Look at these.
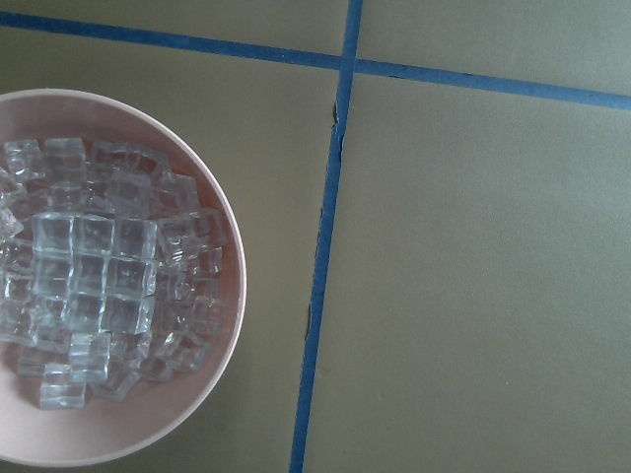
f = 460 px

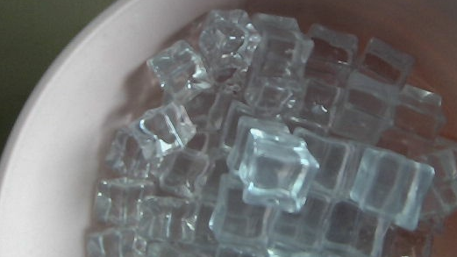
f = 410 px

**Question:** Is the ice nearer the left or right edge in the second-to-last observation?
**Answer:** left

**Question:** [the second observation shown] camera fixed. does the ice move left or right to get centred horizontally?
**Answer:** left

